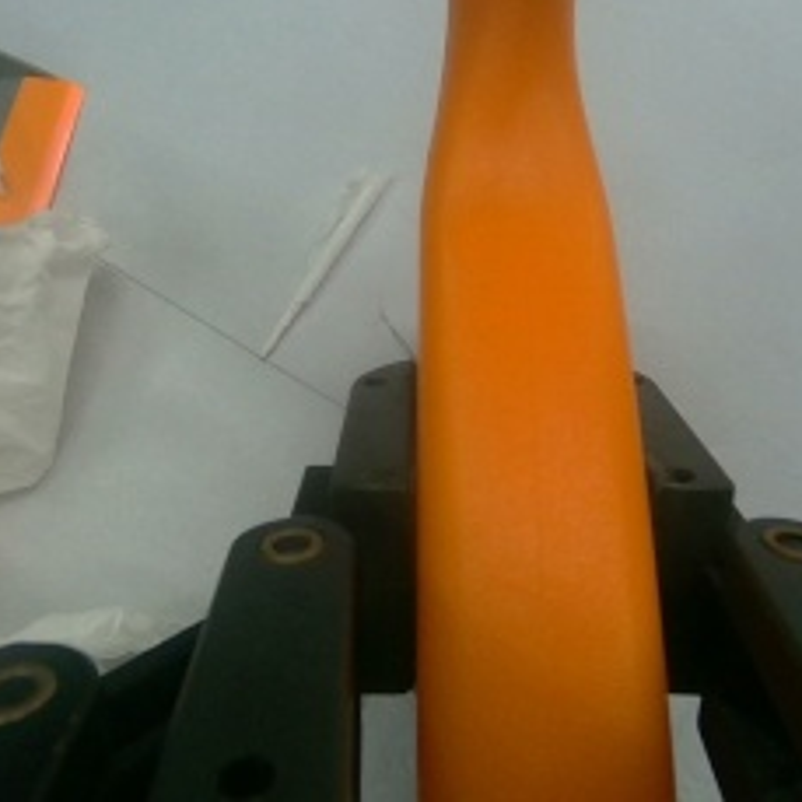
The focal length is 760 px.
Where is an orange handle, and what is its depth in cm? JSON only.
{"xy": [541, 688], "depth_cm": 6.7}
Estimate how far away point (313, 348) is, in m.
0.179
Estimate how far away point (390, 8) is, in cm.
23.3
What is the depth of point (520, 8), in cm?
9.7
